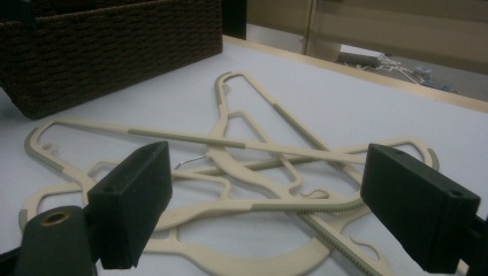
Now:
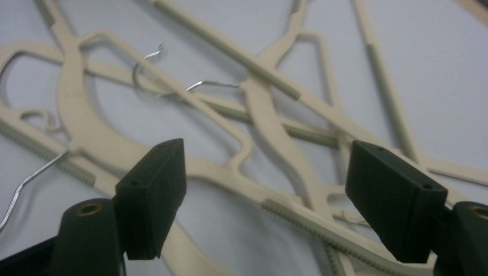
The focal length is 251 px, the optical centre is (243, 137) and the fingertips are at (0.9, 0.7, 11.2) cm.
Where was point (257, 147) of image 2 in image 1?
[234, 185]
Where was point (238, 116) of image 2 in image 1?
[214, 173]
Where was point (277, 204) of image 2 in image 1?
[261, 204]
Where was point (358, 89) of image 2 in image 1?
[278, 129]
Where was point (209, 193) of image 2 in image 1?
[217, 222]
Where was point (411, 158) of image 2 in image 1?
[326, 150]
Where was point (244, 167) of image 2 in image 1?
[230, 197]
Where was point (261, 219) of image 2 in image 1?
[256, 223]
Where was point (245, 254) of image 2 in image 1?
[255, 245]
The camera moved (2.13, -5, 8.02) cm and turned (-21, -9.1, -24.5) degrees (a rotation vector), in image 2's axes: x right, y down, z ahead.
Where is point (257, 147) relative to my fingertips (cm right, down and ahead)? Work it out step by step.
Same point in image 1: (234, 185)
Lens distortion: small
With the camera's turn undone = (234, 185) rotated by (21, 9.1, 24.5) degrees = (274, 95)
Parallax in y = 95 - 147 = -52 px
Pixels from centre = 95 - 137 = -42 px
Depth = (focal length * move down - pixels from centre * move ahead) / parallax = (251 * (-5) - (-42) * 8.02) / (-52) = (-1255 - (-336.84)) / (-52) = -918.16 / (-52) = 17.7 cm
Right of the camera = (x - centre x) * depth / focal length = (257 - 243) * 17.7 / 251 = 1.0 cm
Down from the camera = (y - centre y) * depth / focal length = (147 - 137) * 17.7 / 251 = 0.7 cm
From the fingertips = (right, down, depth) - fingertips = (1.0, 0.7, 17.7) - (0.9, 0.7, 11.2) = (0.1, 0.0, 6.5) cm
Would closing now pinch that exact spot? no
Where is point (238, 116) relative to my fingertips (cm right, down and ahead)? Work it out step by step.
Same point in image 1: (214, 173)
Lens distortion: small
With the camera's turn undone = (214, 173) rotated by (21, 9.1, 24.5) degrees = (260, 75)
Parallax in y = 75 - 116 = -41 px
Pixels from centre = 75 - 137 = -62 px
Depth = (focal length * move down - pixels from centre * move ahead) / parallax = (251 * (-5) - (-62) * 8.02) / (-41) = (-1255 - (-497.24)) / (-41) = -757.76 / (-41) = 18.5 cm
Right of the camera = (x - centre x) * depth / focal length = (238 - 243) * 18.5 / 251 = -0.4 cm
Down from the camera = (y - centre y) * depth / focal length = (116 - 137) * 18.5 / 251 = -1.5 cm
From the fingertips = (right, down, depth) - fingertips = (-0.4, -1.5, 18.5) - (0.9, 0.7, 11.2) = (-1.3, -2.2, 7.3) cm
Would closing now pinch that exact spot? no
